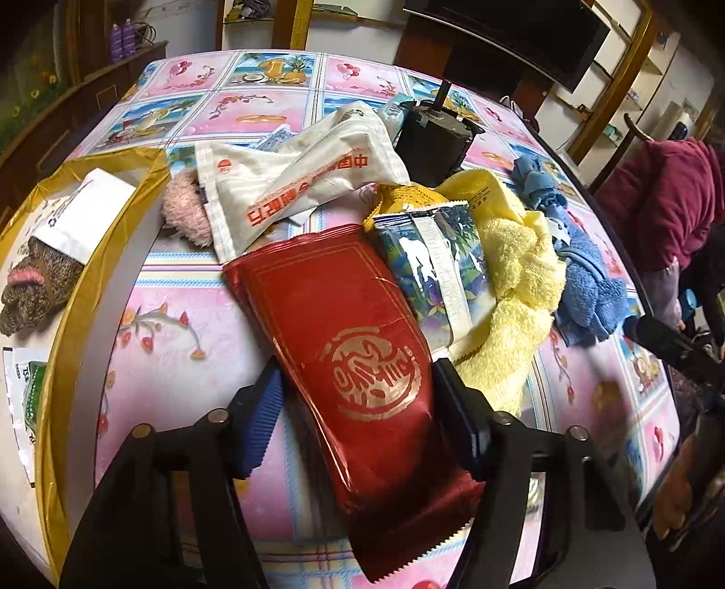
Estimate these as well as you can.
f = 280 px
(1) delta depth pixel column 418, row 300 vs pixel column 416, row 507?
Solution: 5.4 centimeters
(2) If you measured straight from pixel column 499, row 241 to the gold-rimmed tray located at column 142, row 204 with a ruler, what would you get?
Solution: 20.5 centimeters
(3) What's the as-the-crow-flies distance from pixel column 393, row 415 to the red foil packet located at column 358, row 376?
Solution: 2.0 centimeters
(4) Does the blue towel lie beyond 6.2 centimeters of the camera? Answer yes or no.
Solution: Yes
